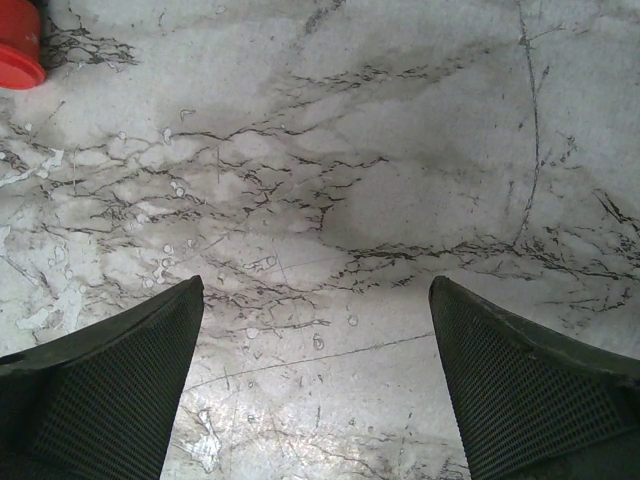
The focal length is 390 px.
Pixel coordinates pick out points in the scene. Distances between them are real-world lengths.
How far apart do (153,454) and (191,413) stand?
120 millimetres

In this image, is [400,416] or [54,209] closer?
[400,416]

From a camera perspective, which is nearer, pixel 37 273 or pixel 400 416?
pixel 400 416

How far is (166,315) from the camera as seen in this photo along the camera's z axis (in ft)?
0.38

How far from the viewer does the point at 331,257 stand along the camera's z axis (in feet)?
0.69

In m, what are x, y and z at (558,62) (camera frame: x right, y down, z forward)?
(0.120, -0.091, 0.196)

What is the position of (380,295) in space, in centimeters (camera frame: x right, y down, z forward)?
(3.1, 2.8, 20.6)

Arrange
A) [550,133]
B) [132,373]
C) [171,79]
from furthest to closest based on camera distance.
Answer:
[171,79]
[550,133]
[132,373]

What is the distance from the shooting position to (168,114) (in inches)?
8.61

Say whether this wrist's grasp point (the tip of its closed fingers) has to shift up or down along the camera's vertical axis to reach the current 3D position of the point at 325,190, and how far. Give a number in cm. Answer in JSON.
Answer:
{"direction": "up", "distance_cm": 4.5}

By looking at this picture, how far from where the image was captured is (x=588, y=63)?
0.20 meters

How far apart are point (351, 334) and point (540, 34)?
0.596 ft

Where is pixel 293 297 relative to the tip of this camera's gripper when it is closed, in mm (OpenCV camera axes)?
(-10, 12, 62)

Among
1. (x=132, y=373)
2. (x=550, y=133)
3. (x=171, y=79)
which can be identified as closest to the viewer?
(x=132, y=373)

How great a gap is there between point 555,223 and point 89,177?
0.835 ft

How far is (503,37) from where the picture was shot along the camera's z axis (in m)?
0.20

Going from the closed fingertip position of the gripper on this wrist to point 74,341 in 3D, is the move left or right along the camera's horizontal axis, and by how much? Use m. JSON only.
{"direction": "left", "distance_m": 0.050}

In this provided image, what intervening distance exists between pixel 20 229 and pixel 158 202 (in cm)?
8.7

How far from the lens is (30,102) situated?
0.747 feet

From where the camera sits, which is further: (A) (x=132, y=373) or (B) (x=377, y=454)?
(B) (x=377, y=454)

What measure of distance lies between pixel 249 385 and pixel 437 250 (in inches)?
4.90

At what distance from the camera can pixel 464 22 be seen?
7.93 inches

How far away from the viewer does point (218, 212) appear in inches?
8.49

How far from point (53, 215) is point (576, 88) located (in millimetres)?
293

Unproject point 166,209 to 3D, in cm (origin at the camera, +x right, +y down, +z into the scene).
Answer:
(-8.7, -1.8, 21.9)

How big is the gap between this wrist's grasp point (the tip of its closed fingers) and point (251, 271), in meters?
0.07

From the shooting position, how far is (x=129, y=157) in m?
0.22
